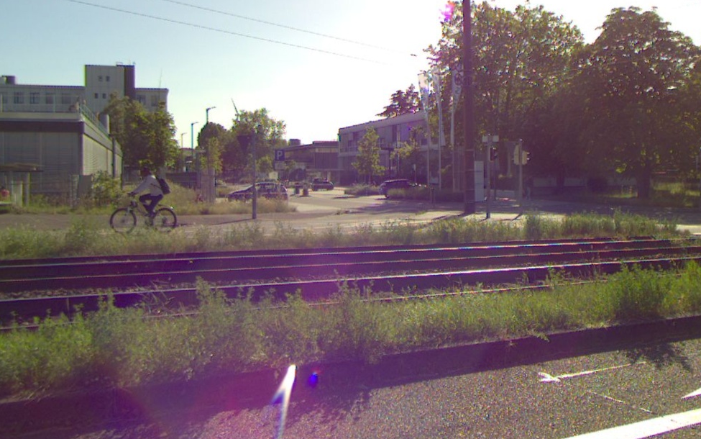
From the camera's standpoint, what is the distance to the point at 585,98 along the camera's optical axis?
147 feet

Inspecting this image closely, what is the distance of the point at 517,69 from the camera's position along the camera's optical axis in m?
58.7

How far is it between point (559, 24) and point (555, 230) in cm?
5007

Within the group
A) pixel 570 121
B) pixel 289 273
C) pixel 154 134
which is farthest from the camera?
pixel 570 121

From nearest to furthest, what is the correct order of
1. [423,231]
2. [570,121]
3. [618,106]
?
[423,231], [618,106], [570,121]

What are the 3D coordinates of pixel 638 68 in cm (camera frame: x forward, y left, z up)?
(4370, -1844, 924)

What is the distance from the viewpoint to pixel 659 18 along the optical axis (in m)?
46.8

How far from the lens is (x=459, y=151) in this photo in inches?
1313

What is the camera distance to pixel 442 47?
2433 inches

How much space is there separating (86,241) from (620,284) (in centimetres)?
889

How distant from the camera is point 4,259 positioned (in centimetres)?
1108

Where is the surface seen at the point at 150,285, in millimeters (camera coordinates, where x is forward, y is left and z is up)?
(8845, 2419, -750)

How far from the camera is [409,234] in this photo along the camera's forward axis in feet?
48.2

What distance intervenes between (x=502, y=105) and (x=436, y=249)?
50.7 metres

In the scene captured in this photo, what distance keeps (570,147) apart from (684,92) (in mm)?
7860

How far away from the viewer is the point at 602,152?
149 feet

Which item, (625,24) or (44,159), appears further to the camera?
(625,24)

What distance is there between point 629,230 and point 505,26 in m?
47.1

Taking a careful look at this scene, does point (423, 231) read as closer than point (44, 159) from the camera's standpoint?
Yes

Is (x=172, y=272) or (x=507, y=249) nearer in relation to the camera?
(x=172, y=272)

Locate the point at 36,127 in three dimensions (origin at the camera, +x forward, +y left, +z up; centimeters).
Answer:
(4345, 1884, 543)

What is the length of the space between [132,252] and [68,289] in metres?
3.40

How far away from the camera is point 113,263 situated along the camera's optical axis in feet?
36.4
